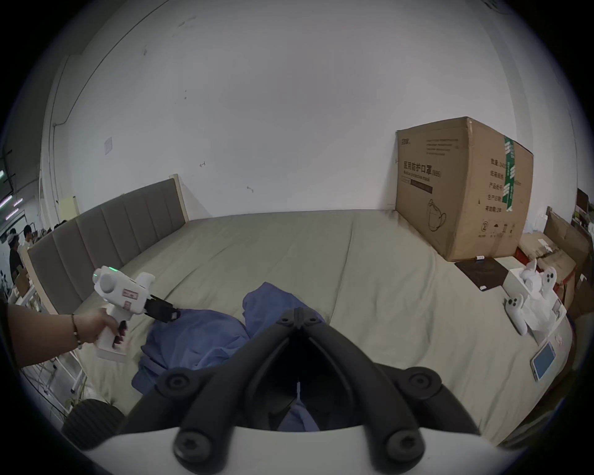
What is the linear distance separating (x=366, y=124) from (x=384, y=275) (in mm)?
857

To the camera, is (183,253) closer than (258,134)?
Yes

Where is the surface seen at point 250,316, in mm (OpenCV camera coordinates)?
(-106, 181, 368)

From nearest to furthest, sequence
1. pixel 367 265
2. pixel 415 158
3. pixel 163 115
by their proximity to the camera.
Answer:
pixel 367 265 → pixel 415 158 → pixel 163 115

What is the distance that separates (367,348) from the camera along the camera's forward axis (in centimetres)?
27.7

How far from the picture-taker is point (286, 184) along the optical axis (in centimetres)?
104.5

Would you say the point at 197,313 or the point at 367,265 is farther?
the point at 367,265

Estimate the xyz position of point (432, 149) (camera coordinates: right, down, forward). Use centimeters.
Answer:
(54.8, -35.8, 51.2)

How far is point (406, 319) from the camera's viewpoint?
314mm

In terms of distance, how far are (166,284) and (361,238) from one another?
0.756 m

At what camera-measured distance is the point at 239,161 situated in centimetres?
101.1

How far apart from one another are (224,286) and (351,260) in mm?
406

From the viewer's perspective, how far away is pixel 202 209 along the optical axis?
118.8 centimetres

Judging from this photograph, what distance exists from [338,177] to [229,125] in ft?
2.492

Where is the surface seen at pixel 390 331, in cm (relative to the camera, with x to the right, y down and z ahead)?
(19.5, 19.6, 29.8)

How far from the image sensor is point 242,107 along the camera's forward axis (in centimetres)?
85.4

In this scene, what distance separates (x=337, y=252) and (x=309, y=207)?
0.548 metres

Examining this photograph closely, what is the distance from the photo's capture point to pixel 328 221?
87.7 centimetres

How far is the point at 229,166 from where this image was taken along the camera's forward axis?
3.372 ft

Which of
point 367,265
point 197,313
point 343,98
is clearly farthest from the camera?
point 343,98

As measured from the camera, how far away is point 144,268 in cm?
59.1

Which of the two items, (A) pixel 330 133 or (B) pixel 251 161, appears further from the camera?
(B) pixel 251 161

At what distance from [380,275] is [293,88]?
105.7 centimetres
